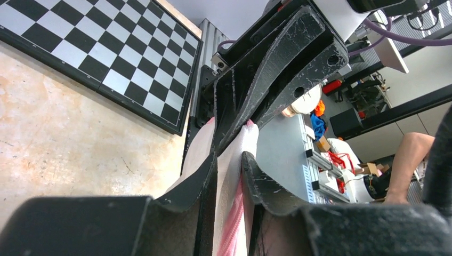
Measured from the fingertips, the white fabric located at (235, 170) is 9 millimeters away.
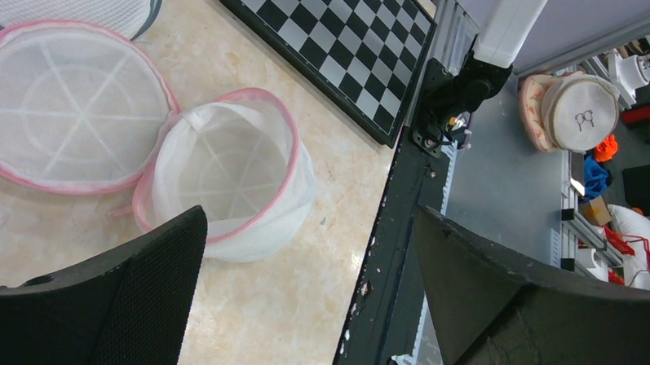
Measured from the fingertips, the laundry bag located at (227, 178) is 258 millimeters away.
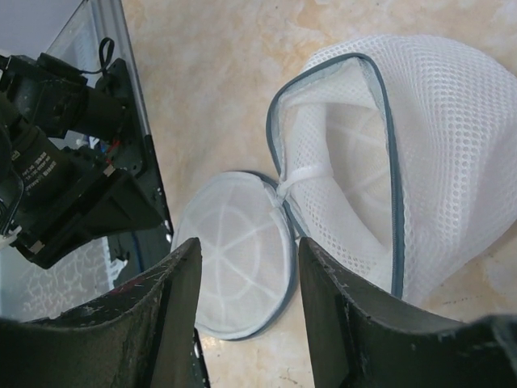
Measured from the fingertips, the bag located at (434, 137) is 121 millimeters away.
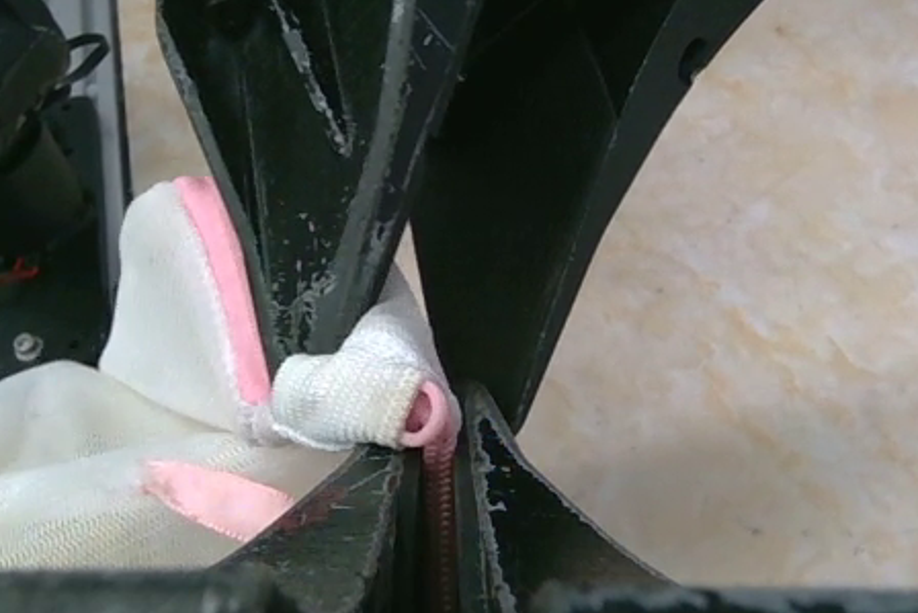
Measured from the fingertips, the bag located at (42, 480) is 68 millimeters away.
